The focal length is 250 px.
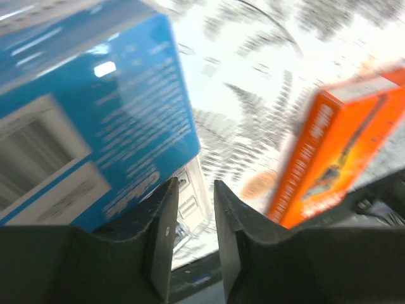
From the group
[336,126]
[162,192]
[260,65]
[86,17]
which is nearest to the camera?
[86,17]

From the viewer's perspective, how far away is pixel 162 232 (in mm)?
87

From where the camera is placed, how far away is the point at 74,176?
0.278 ft

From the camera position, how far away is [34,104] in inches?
2.60

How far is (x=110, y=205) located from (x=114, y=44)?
0.063m

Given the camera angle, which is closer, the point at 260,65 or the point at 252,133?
the point at 260,65

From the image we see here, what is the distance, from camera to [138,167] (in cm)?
10.7

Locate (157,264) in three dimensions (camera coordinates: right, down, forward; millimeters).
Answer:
(-12, 34, 77)

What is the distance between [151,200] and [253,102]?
93mm

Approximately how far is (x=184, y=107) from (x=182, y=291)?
339mm

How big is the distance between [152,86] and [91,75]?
2.4cm

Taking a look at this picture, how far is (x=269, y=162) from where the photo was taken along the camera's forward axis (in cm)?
22.0

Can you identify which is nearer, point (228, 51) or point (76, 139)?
point (76, 139)

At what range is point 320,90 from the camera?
182 millimetres

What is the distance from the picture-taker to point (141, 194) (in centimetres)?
11.7

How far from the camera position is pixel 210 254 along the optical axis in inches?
12.55

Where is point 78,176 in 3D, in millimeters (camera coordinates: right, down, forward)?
(-41, 8, 86)
